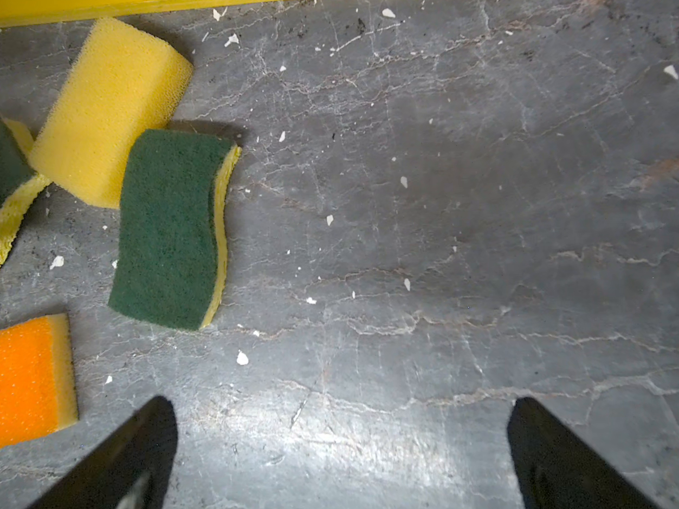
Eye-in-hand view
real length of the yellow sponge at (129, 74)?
0.112 m
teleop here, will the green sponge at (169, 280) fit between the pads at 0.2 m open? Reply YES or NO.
YES
